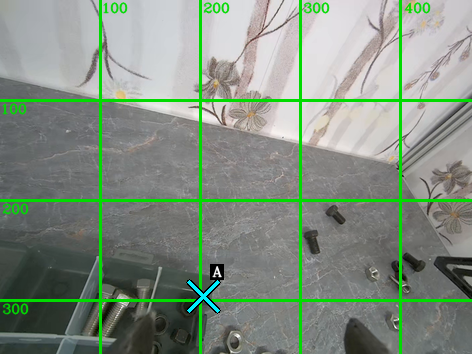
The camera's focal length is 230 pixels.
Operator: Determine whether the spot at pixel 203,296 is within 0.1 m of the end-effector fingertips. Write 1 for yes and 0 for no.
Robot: 0
